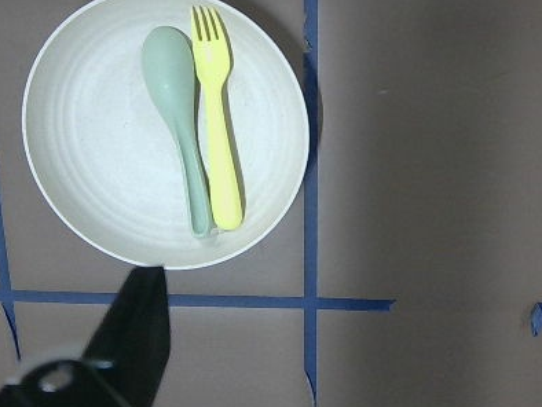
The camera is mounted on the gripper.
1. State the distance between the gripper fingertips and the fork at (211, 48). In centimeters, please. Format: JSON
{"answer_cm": 29.8}
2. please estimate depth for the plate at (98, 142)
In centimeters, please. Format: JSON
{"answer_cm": 46.5}
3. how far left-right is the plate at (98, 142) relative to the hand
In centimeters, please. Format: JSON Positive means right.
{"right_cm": -17.3}
